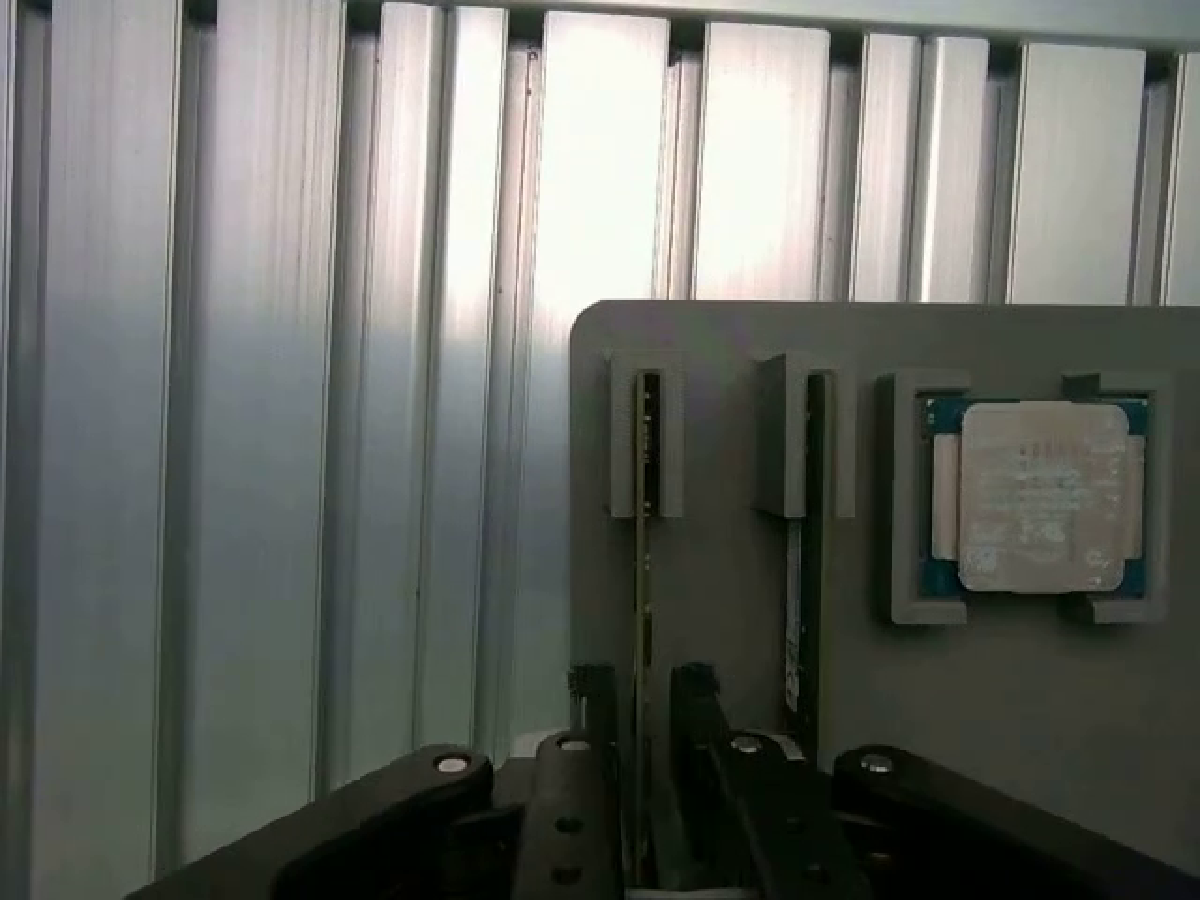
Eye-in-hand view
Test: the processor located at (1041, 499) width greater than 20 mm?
yes
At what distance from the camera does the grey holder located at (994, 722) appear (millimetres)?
About 178 mm.
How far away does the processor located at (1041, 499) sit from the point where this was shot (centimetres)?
It's roughly 16.5 cm from the lens.
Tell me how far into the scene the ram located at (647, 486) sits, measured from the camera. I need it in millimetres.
Looks like 157 mm.
